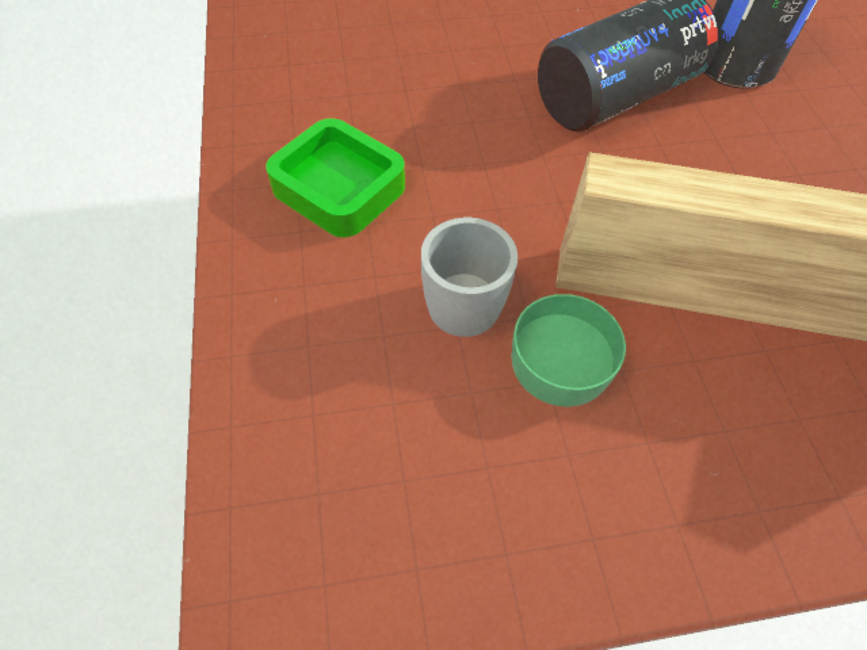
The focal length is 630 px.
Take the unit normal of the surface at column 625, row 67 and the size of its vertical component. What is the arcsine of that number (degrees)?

41

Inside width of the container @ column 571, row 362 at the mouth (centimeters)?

5.9

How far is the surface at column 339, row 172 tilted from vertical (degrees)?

90

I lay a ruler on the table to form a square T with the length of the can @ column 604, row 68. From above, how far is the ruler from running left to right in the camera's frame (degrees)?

55

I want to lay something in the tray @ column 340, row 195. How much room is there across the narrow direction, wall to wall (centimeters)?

5.3

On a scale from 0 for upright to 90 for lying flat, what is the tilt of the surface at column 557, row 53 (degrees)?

2

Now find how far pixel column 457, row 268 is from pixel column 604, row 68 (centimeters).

17.3

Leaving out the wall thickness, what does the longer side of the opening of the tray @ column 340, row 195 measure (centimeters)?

6.0

